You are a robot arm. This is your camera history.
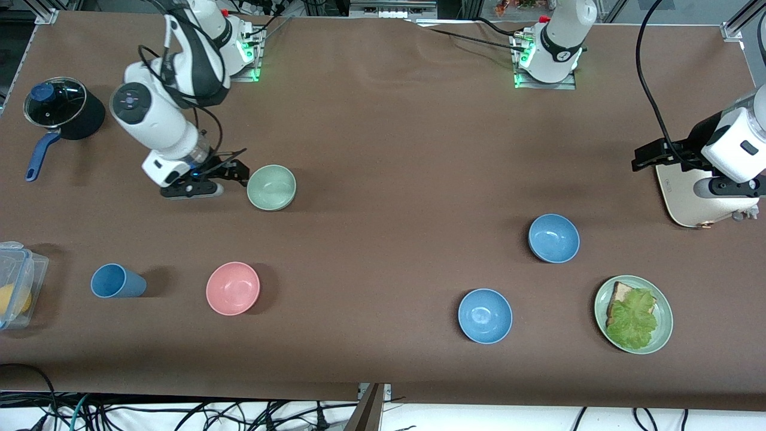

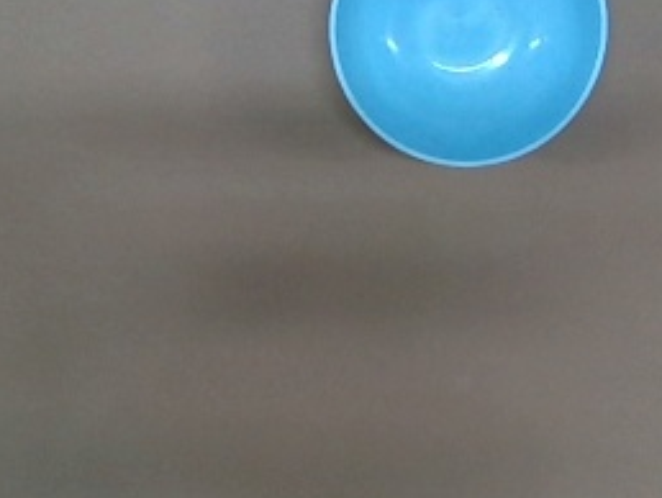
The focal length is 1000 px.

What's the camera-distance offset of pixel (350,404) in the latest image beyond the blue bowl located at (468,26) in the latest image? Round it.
10 centimetres
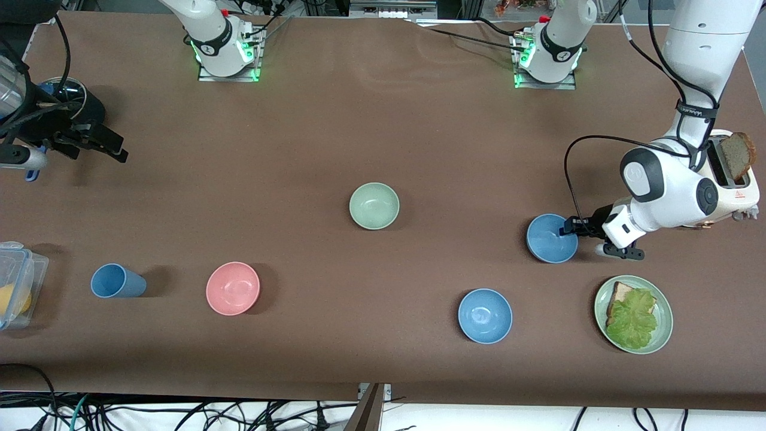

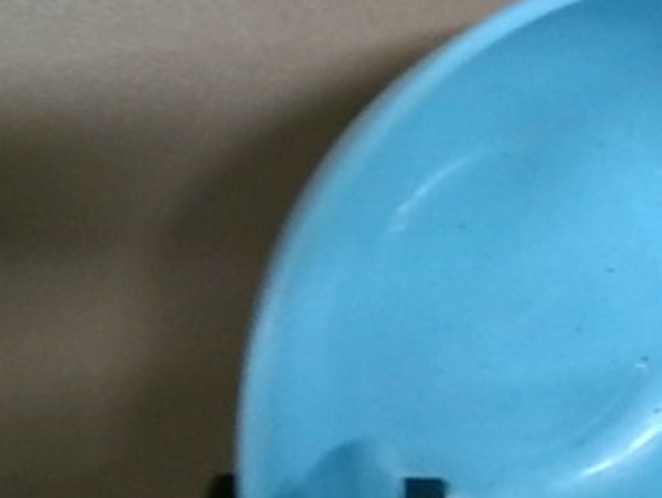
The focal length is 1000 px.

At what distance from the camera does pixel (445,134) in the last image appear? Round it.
16 centimetres
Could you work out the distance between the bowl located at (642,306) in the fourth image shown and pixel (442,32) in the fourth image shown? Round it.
6 centimetres
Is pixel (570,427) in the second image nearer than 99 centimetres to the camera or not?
Yes
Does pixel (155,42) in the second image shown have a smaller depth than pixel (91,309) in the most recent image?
No
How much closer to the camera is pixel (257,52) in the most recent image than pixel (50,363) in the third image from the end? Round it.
42 centimetres
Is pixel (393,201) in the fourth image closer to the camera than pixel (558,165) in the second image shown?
Yes
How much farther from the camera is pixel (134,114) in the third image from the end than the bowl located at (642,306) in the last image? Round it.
37 centimetres
